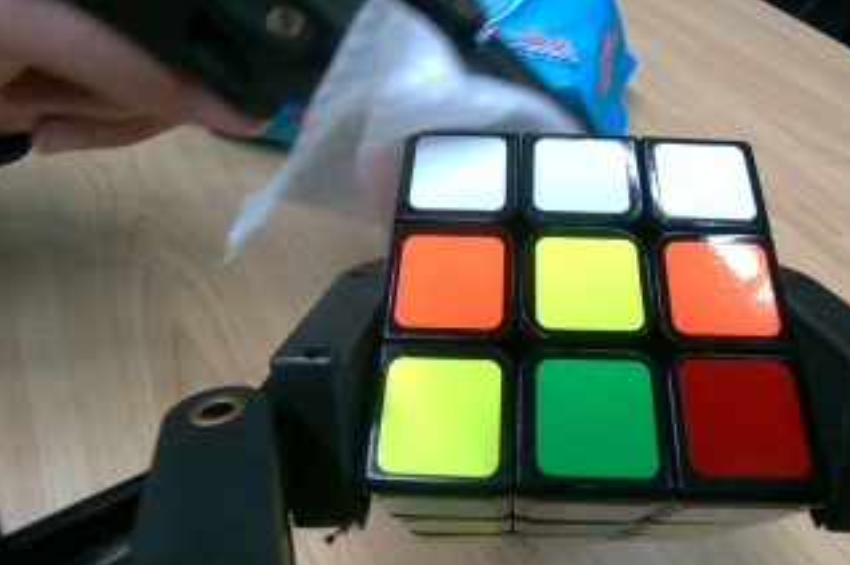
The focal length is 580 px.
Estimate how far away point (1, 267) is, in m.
0.219
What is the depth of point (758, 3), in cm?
46.8
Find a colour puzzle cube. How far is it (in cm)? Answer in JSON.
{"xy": [592, 414], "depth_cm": 7.6}
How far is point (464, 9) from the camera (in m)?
0.137
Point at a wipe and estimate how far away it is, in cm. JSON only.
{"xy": [401, 89], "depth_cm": 11.7}
